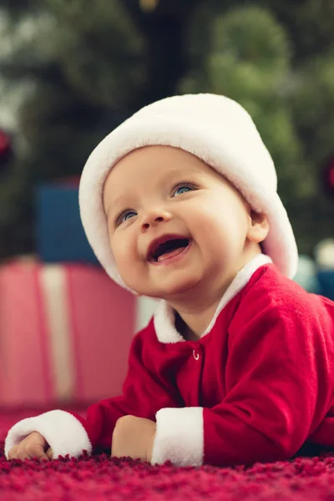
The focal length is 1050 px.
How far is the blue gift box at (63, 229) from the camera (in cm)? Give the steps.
Edges: (48, 183), (69, 262)
True size ≈ 10.0 cm
Apparent size = sqrt((69 - 48)^2 + (262 - 183)^2) = 82 px
Distance from the camera = focal length * true size / apparent size = 1050 * 10.0 / 82 = 128.0 cm
